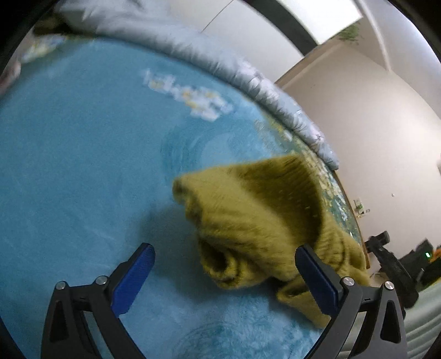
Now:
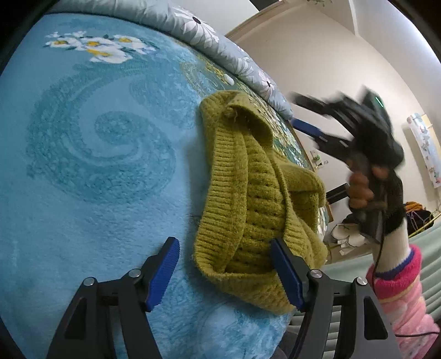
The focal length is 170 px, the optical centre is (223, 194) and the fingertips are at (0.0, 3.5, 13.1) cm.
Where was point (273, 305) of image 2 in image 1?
[317, 317]
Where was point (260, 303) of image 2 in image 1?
[308, 315]
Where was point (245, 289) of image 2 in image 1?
[303, 304]
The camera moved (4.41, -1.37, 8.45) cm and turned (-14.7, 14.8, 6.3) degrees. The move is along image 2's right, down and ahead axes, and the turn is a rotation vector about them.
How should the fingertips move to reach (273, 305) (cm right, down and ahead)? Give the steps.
Same point in image 1: (317, 317)
Lens distortion: too large to triangulate
Estimated depth ≈ 13.3 cm
Right of the camera ≈ 4.8 cm
Down from the camera ≈ 10.7 cm
Offset = (right, down, depth) − fingertips = (4.8, 10.7, 13.3) − (0.0, 3.5, 13.1) = (4.8, 7.2, 0.2) cm
If I closed now, would that point be between the fingertips? no
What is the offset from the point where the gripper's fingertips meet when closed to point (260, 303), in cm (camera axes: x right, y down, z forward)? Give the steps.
Same point in image 1: (308, 315)
Lens distortion: too large to triangulate
Estimated depth ≈ 13.0 cm
Right of the camera ≈ 3.4 cm
Down from the camera ≈ 10.1 cm
Offset = (right, down, depth) − fingertips = (3.4, 10.1, 13.0) − (0.0, 3.5, 13.1) = (3.4, 6.6, -0.1) cm
If I closed now, would that point be between the fingertips? no
